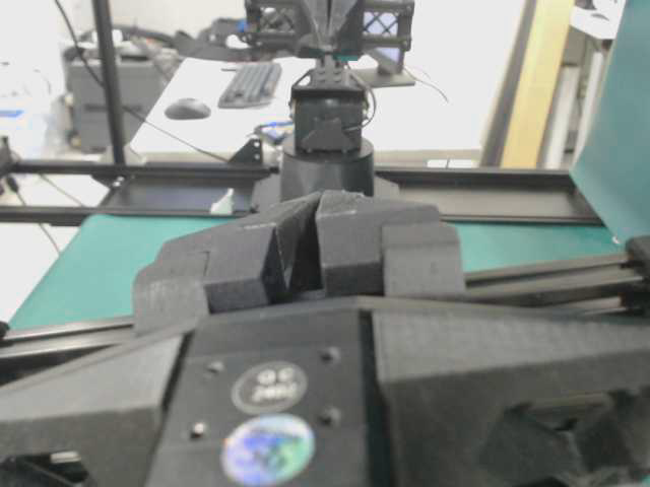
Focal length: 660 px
Guess how far the spot at x=91, y=254 is from the lens. Report lengths in feet. Leave out the unit.
Answer:
2.2
From where this photo was taken, how far away is the spot at x=481, y=192 (feet)? Leave out the unit.
Answer:
2.7
What distance separates the spot at x=188, y=86 from the camera (feet)? Leave out the unit.
Answer:
4.1
Distance from the spot at x=481, y=192 to the spot at x=57, y=60 (feet)? Leave out the unit.
Answer:
6.4
What is the depth value of the spot at x=466, y=155 (feet)? Leave out the unit.
Answer:
3.8
Could you estimate how far the spot at x=57, y=60 is from the camera (feet)? Leave out the unit.
Answer:
7.6
Could you estimate how far the spot at x=420, y=100 is from the camera (feet)? Leave out the unit.
Answer:
4.5
